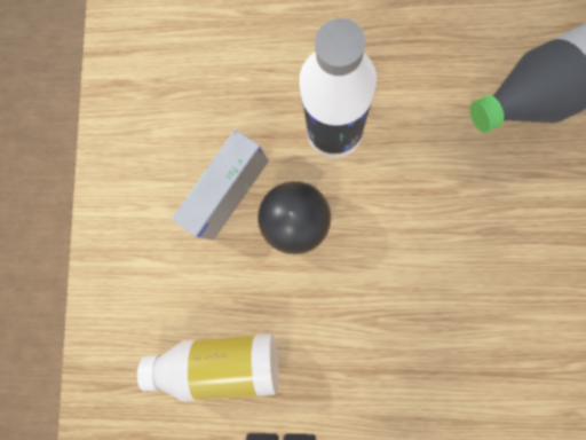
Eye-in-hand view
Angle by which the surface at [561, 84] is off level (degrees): 32°
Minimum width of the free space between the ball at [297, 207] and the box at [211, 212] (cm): 2.5 cm
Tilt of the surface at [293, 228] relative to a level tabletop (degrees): 22°
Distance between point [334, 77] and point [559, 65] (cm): 20.3 cm
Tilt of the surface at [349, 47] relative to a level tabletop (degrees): 0°
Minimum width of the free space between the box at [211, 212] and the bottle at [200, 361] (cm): 9.1 cm
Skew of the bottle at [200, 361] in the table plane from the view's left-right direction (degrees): 5°
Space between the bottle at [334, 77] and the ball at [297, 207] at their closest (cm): 3.7 cm
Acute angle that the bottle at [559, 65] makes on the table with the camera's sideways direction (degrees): 25°
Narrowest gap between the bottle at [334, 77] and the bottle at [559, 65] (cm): 9.4 cm
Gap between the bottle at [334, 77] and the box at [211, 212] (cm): 4.5 cm
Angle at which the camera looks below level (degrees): 82°
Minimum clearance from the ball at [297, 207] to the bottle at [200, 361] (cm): 7.3 cm
